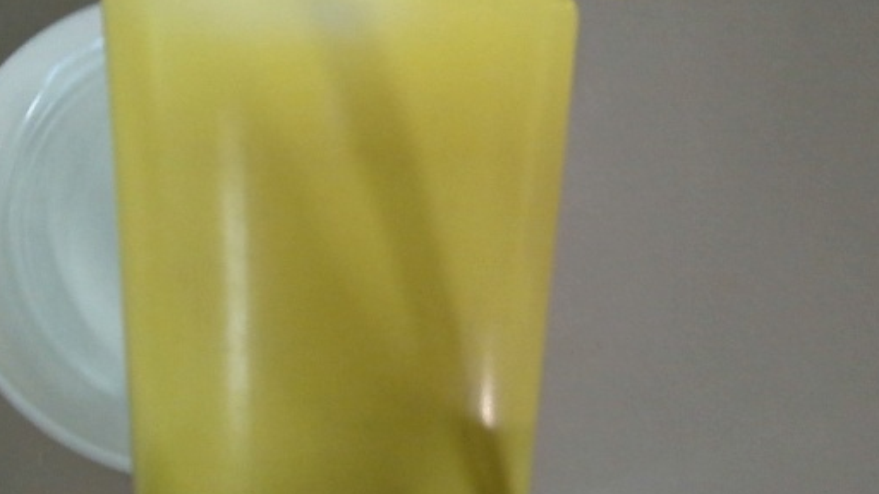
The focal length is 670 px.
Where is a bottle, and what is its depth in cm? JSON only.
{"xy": [344, 249], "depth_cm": 7.4}
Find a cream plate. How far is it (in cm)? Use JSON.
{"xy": [33, 263], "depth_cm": 27.5}
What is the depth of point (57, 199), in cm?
27.2
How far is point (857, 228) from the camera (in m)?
0.315
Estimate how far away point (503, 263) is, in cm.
8.1
